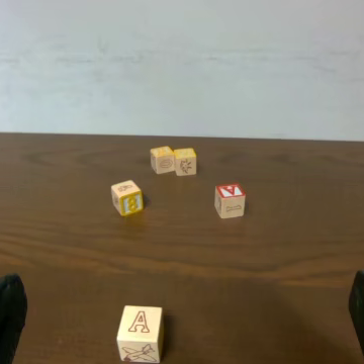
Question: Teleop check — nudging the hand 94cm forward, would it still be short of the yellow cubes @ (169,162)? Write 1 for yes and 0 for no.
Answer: 0

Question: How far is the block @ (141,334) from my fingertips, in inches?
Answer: The separation between the fingertips and the block @ (141,334) measures 6.3in.

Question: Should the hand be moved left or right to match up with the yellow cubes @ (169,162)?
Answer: To reach the yellow cubes @ (169,162), the hand has to go left.

